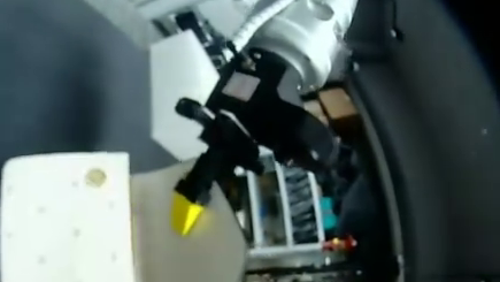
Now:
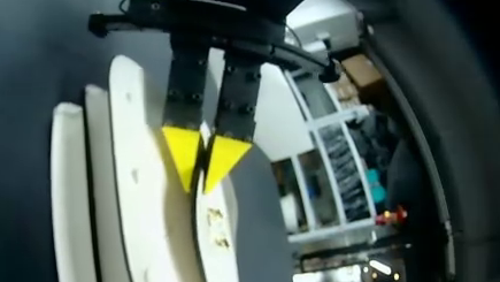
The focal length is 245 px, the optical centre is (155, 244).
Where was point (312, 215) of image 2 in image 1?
[259, 233]
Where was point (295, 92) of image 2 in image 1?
hidden
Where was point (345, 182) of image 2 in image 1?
[297, 206]
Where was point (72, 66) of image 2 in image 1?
[13, 114]
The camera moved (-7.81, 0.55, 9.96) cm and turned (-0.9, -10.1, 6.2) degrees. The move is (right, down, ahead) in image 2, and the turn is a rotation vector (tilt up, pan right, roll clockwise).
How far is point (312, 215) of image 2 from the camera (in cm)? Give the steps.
In image 1: (259, 233)
Lens distortion: too large to triangulate
Depth by eye ≈ 209.5 cm
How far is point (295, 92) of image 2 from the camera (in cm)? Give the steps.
In image 1: hidden, so can't triangulate
Depth by eye ≈ 222.6 cm
